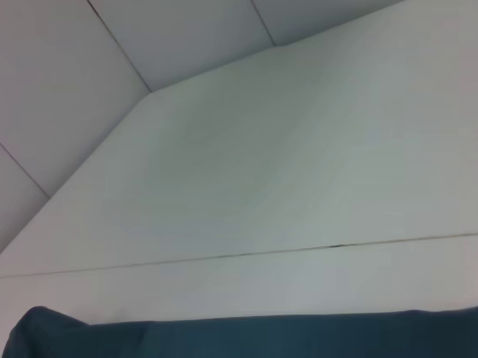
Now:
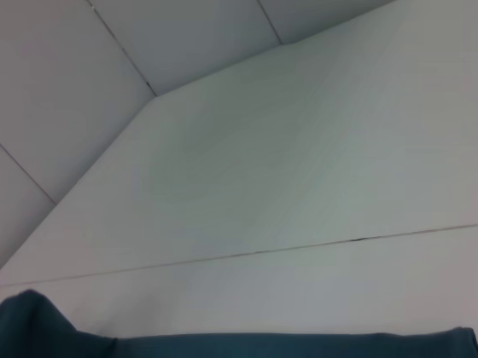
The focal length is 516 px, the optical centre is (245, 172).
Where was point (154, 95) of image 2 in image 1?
[149, 90]
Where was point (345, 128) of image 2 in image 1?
[332, 134]
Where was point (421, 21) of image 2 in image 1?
[409, 30]
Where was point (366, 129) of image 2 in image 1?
[352, 136]
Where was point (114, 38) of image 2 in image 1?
[110, 34]
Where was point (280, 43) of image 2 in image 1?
[273, 44]
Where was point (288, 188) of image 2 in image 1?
[275, 192]
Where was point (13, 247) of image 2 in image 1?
[7, 239]
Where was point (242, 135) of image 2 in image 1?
[234, 136]
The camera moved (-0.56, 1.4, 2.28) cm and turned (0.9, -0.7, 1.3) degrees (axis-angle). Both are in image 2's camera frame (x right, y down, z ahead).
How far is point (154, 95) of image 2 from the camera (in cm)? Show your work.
Match in image 1: (149, 90)
Lens distortion: small
Corrected for the turn = (149, 90) rotated by (-0.9, 0.7, -1.3) degrees = (154, 101)
Shift in y = 101 − 95 = 6 px, too small to triangulate
Depth ≈ 127.7 cm
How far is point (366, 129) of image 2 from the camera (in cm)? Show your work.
Match in image 1: (352, 136)
Lens distortion: small
Corrected for the turn = (352, 136) rotated by (-0.9, 0.7, -1.3) degrees = (358, 142)
Shift in y = 142 − 129 = 13 px
Pixels from centre = 142 − 172 = -30 px
Depth = (focal length × move down − pixels from centre × move ahead) / shift = (516 × 1.4 − (-30) × 2.28) / 13 = (722.4 − (-68.4)) / 13 = 790.8 / 13 = 60.8 cm
